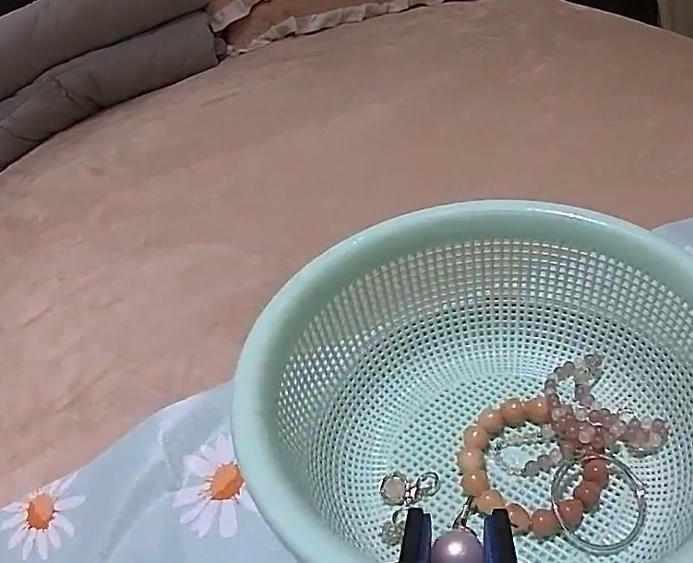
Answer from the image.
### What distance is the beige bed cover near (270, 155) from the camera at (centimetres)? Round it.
59 centimetres

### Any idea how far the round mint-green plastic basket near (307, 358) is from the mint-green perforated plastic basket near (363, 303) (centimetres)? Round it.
4 centimetres

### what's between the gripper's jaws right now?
a shiny pinkish-purple bead

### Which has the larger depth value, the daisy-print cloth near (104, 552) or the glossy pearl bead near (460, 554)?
the daisy-print cloth

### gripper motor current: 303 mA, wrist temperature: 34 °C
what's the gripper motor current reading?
the gripper motor current is 303 mA.

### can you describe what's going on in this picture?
a gripper with dark jaws is at a round mint-green basket with beaded bracelets and other small jewelry in it. the basket sits on a light blue flowered cloth, on what looks like a bed with a beige cover. there's some grey padded fabric at the back left.

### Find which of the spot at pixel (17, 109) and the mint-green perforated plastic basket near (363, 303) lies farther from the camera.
the spot at pixel (17, 109)

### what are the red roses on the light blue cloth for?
the flowers on the cloth are white daisies with orange centers, not red roses, and they look like just a printed pattern.

